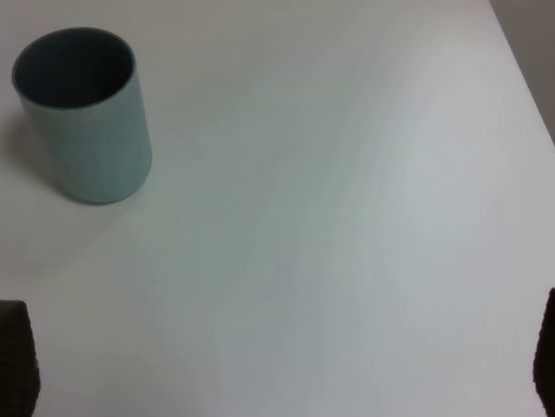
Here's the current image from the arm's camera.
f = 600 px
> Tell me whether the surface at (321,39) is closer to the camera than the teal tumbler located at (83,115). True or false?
False.
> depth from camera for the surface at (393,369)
13.1 in.
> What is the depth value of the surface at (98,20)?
20.4 in.
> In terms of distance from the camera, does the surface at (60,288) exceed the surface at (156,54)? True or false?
False.
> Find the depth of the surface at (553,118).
40.2 in.
